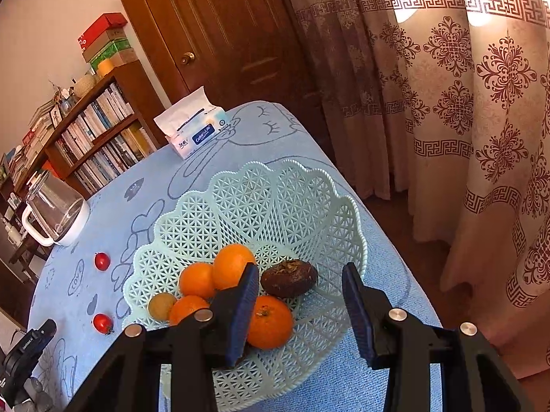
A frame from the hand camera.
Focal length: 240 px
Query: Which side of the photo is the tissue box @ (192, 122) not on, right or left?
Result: Right
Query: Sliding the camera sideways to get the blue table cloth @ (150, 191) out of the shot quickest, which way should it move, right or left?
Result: Right
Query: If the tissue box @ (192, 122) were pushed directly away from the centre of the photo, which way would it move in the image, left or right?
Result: Left
